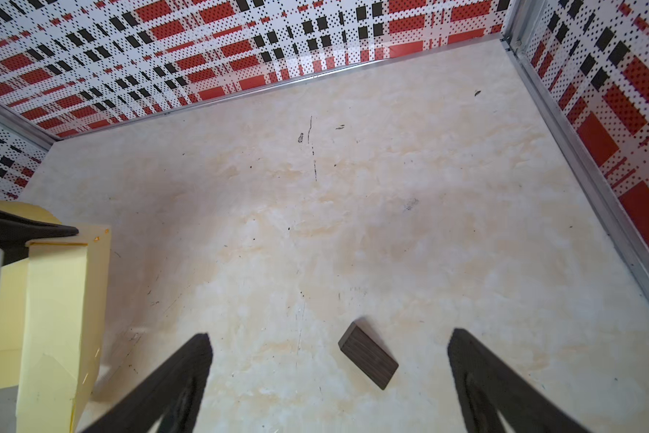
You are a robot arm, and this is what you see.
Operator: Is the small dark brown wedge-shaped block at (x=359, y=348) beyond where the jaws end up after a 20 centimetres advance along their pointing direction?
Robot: no
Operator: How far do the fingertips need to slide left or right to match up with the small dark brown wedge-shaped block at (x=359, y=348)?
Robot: 3.8 centimetres right
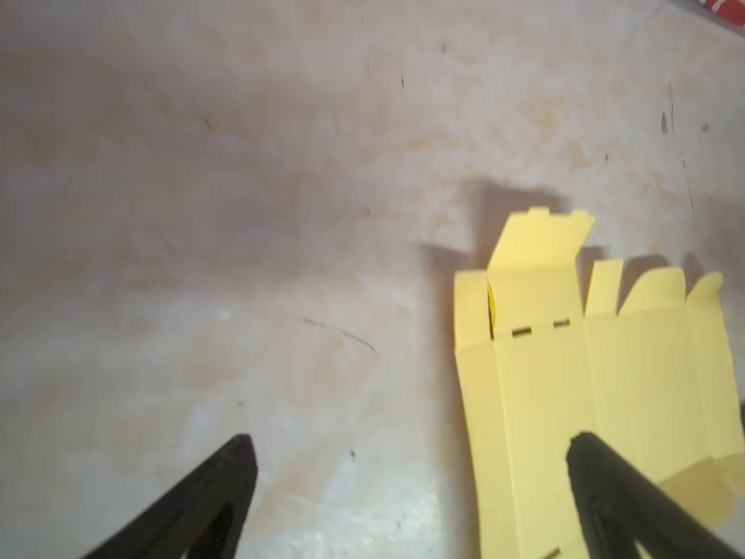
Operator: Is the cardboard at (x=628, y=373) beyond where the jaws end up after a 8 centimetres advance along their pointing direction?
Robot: yes
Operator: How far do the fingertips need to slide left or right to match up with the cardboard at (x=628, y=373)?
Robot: 19.2 centimetres right
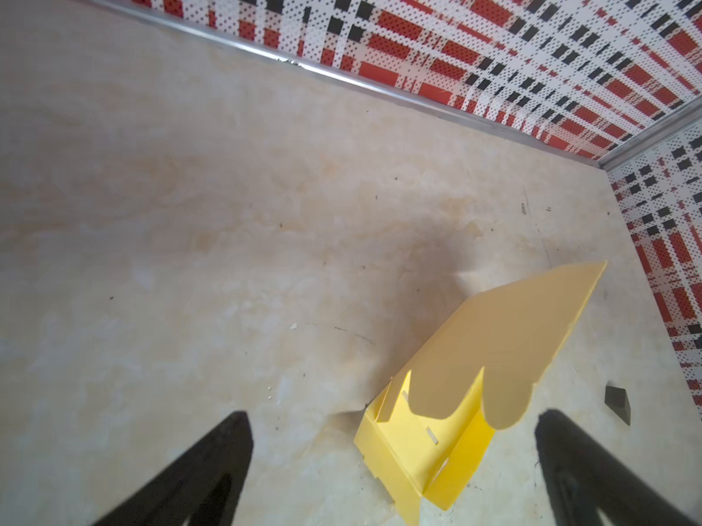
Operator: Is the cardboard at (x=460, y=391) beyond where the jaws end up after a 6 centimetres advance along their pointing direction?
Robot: yes
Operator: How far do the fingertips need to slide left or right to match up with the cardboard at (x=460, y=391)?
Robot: 5.0 centimetres right
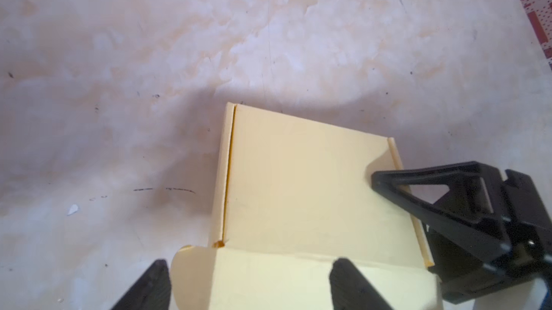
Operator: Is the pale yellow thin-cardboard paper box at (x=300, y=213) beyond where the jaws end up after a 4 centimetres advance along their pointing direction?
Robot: yes
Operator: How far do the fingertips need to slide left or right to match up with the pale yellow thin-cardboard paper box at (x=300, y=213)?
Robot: 3.5 centimetres right
